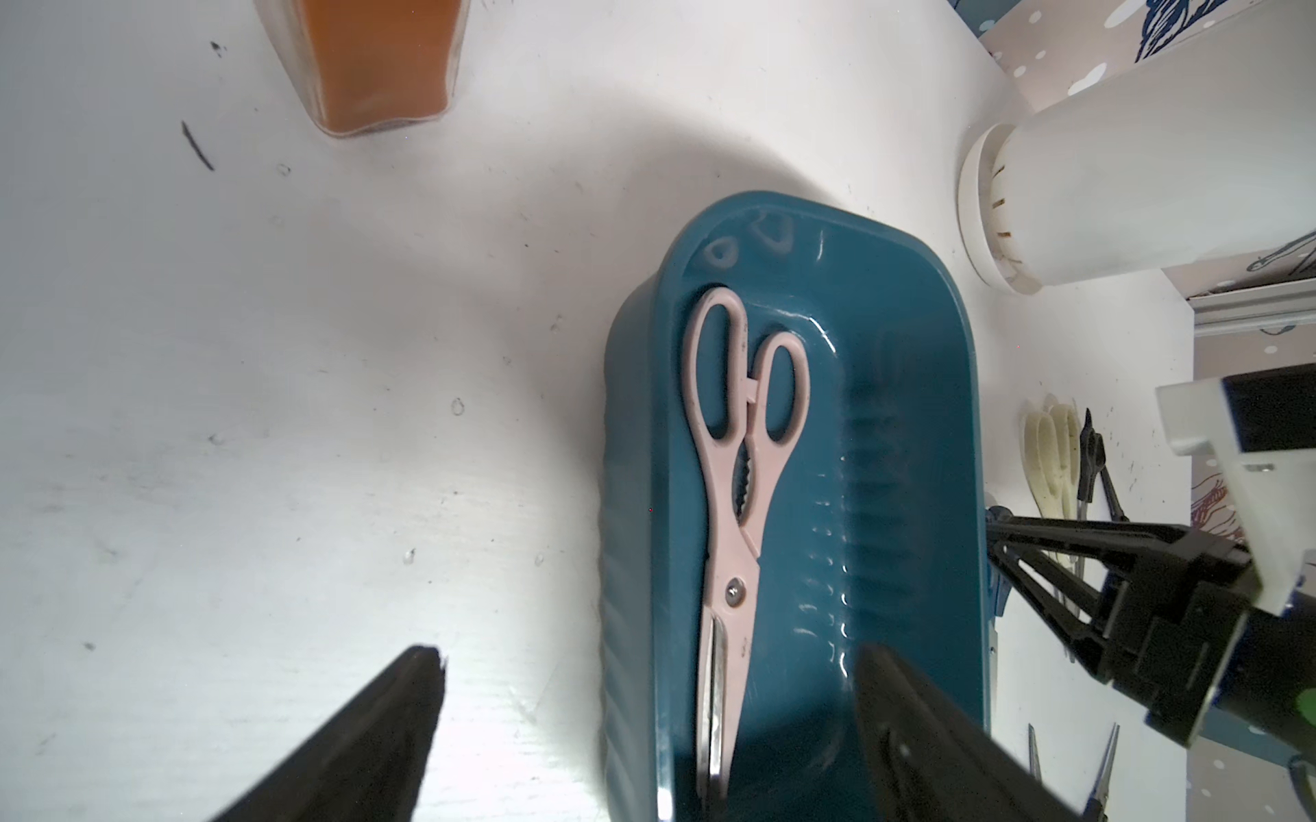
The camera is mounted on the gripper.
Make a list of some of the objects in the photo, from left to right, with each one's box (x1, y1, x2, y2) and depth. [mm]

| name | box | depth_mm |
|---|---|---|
| orange plastic container | [256, 0, 468, 136] | 120 |
| blue plastic tray | [602, 192, 987, 822] | 234 |
| pink scissors | [683, 286, 810, 808] | 199 |

